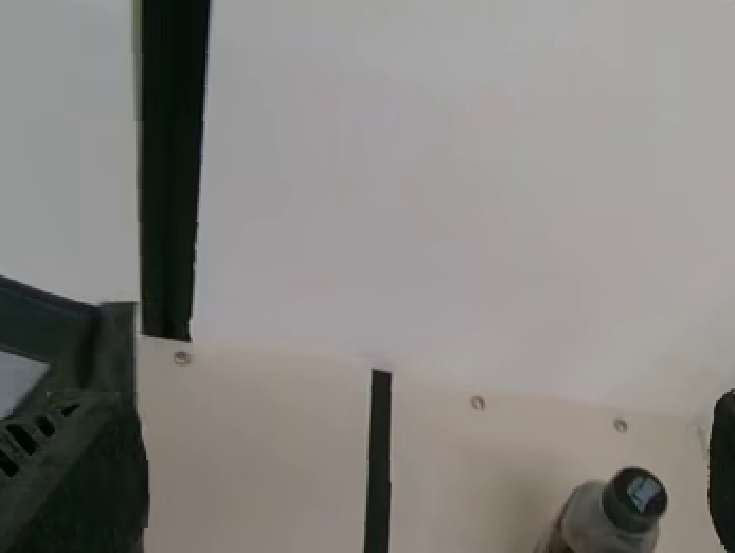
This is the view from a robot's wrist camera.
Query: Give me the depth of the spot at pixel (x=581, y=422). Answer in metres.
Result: Roughly 0.749 m.
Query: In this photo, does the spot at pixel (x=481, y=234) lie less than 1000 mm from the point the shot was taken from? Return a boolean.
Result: True
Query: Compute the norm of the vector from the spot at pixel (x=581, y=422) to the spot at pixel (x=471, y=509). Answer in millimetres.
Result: Roughly 155 mm.
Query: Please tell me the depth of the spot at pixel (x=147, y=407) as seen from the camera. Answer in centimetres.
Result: Roughly 67.7 cm.
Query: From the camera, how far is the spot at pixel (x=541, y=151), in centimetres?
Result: Roughly 57.5 cm.
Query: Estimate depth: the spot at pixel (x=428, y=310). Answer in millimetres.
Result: Roughly 692 mm.
